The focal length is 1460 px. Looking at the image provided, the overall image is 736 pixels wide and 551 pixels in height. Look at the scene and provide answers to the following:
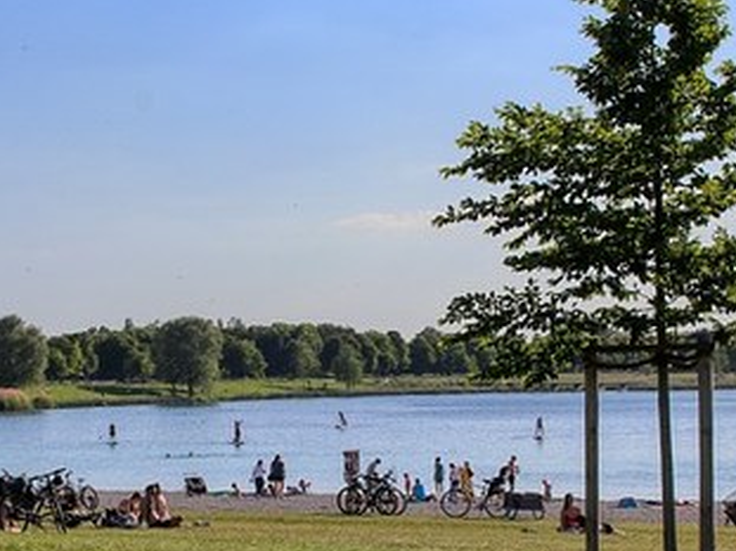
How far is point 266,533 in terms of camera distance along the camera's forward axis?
24406 mm

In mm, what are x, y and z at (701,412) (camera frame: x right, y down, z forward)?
(2668, 1103, 11872)

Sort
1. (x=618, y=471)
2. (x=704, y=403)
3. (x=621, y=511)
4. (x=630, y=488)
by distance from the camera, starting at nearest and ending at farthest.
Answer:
(x=704, y=403), (x=621, y=511), (x=630, y=488), (x=618, y=471)

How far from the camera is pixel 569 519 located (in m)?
30.5

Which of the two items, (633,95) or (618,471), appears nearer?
(633,95)

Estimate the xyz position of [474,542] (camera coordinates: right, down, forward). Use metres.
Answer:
(1.69, 4.26, 23.29)

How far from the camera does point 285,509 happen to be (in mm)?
38279

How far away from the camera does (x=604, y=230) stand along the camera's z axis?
38.7 ft

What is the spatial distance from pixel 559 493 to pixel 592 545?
4412 cm

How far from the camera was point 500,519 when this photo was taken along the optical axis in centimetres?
3537

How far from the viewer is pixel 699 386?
11956 millimetres

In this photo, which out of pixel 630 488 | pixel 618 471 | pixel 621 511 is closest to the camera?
pixel 621 511

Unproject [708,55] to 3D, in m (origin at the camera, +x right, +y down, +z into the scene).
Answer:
(2.75, -1.78, 12.08)

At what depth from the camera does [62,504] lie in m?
27.2

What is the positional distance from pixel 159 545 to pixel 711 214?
11789mm

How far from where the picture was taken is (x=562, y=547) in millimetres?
23083

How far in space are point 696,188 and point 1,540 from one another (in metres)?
12.8

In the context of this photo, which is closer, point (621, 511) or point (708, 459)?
point (708, 459)

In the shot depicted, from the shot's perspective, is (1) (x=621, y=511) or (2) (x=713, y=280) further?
(1) (x=621, y=511)

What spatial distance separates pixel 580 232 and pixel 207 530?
15381 mm

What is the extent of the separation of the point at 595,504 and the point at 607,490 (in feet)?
146

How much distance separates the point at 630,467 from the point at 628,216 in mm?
61033

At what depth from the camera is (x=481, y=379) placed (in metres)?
12.5
